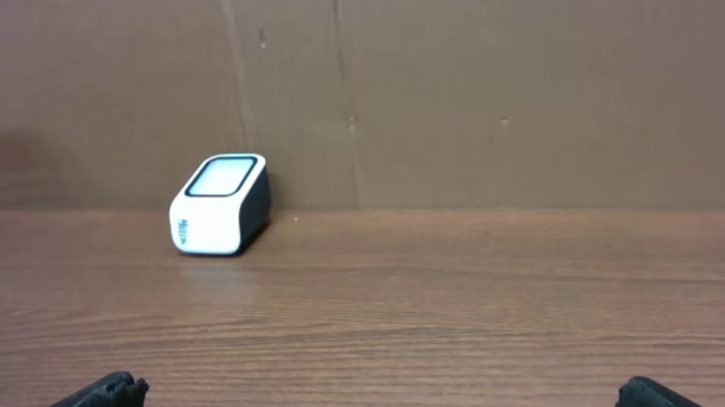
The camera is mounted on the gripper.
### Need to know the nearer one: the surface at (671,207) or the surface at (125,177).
surface at (671,207)

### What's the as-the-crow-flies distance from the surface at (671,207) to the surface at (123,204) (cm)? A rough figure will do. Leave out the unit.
78

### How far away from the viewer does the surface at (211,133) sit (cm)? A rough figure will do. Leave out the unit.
67

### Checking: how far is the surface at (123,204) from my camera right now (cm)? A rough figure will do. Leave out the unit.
76

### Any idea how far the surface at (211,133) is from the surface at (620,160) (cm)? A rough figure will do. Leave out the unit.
53

